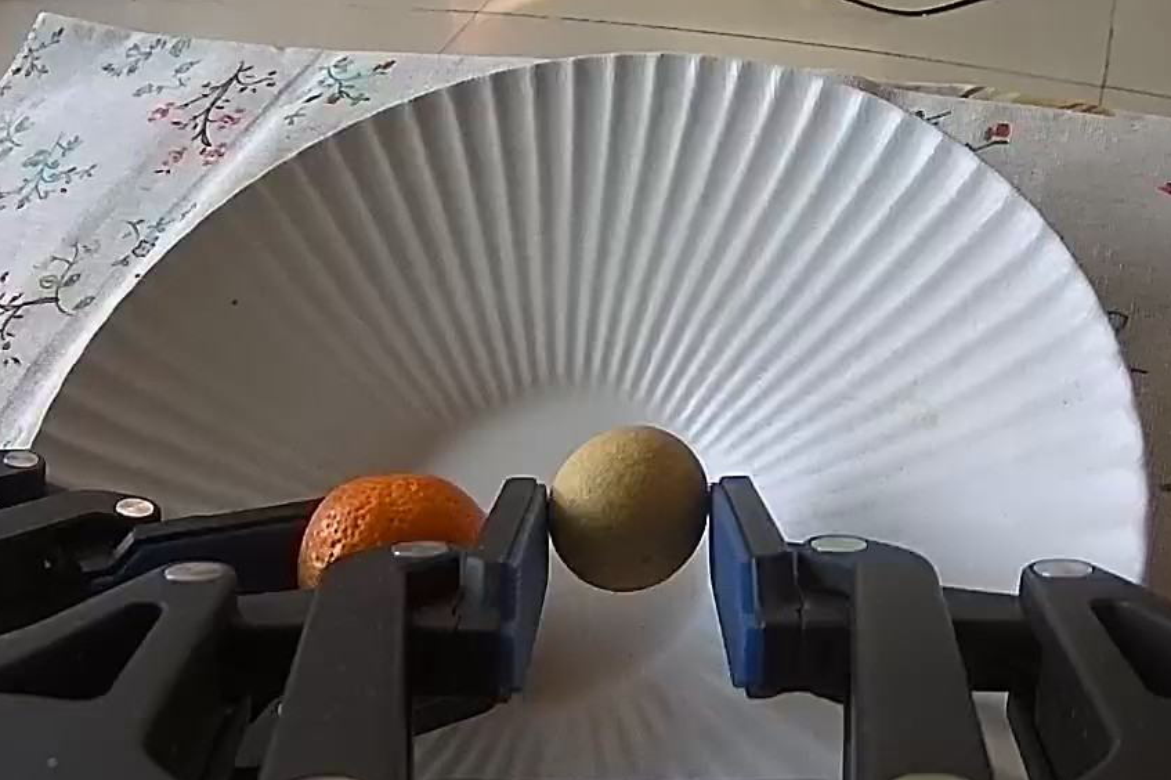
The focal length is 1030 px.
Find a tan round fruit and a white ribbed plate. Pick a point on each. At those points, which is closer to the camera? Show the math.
Tan round fruit: at (629, 499), depth ≈ 13.8 cm
White ribbed plate: at (759, 263), depth ≈ 20.5 cm
Depths: 13.8 < 20.5
Closer: tan round fruit
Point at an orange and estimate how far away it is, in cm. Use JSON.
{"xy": [391, 506], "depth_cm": 15.8}
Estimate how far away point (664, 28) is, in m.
0.893
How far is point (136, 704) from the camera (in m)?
0.064
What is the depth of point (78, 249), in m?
0.297
